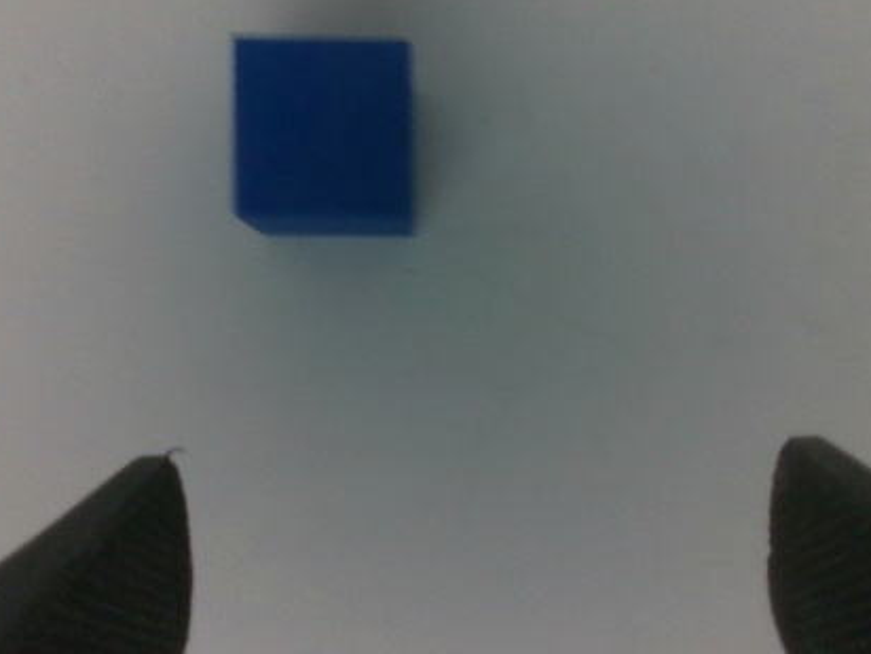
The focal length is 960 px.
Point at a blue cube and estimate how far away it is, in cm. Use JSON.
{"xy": [324, 134], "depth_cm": 26.1}
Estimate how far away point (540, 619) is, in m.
0.307
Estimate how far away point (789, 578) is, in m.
0.112
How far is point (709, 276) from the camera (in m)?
0.313
